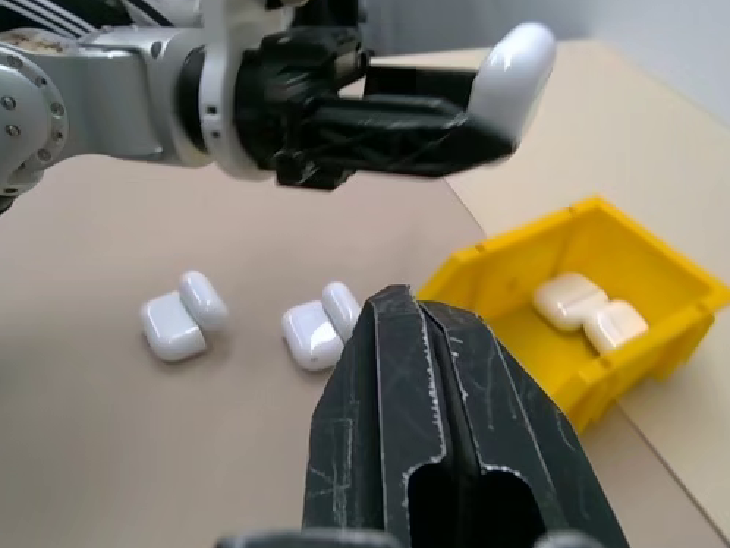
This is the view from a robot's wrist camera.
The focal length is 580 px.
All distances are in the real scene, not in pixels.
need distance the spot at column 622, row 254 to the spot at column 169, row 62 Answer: 30.2 centimeters
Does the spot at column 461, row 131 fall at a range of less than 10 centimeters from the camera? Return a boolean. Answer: False
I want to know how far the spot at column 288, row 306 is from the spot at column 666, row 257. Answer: 24.4 centimeters
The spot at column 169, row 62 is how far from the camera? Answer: 23.4 centimeters
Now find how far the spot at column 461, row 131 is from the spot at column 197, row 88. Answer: 11.0 centimeters
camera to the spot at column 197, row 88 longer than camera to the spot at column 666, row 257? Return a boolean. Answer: False
